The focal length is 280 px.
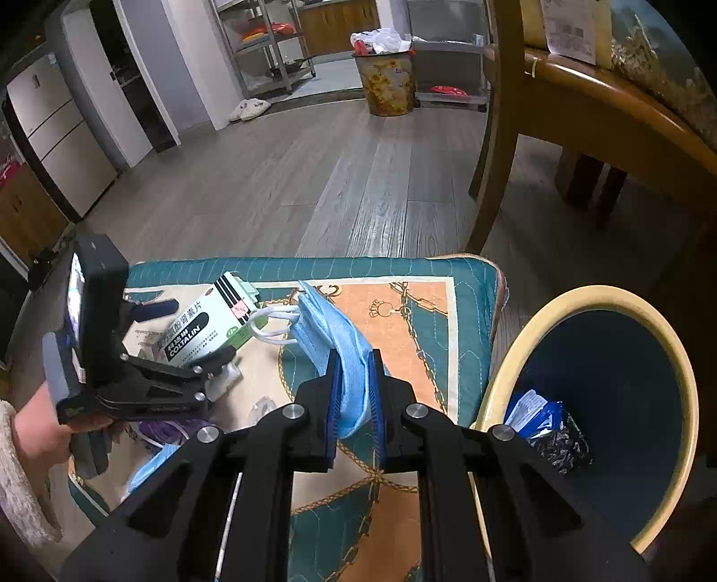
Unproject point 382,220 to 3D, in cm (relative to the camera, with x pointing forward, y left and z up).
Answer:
(63.1, -6.5, 17.0)

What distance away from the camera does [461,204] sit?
2.036 feet

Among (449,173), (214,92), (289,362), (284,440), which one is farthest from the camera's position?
(214,92)

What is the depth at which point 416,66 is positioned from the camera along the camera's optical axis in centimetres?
88.5

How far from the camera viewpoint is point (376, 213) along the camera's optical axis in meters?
0.648

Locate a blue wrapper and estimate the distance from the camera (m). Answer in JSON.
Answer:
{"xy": [533, 412], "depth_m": 0.269}

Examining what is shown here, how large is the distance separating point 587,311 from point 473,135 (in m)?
0.896

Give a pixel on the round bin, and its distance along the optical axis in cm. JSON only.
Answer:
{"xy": [578, 298], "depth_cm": 17.0}

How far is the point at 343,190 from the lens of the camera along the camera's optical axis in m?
0.724

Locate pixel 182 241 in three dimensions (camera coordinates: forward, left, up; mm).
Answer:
(755, 557, 164)

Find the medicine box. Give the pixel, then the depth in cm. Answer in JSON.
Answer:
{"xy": [202, 327], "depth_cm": 23.6}

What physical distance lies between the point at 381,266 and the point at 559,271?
46.9 cm

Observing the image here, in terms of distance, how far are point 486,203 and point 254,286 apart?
29.2cm

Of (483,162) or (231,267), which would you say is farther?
(483,162)

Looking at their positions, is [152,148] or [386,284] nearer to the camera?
[386,284]

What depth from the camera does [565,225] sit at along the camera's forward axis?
534mm

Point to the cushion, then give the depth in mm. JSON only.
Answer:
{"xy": [421, 323], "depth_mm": 219}

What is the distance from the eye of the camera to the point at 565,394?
277 millimetres

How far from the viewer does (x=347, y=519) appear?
0.148m

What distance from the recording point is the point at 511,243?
1.746ft

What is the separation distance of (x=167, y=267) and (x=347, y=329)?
318 millimetres
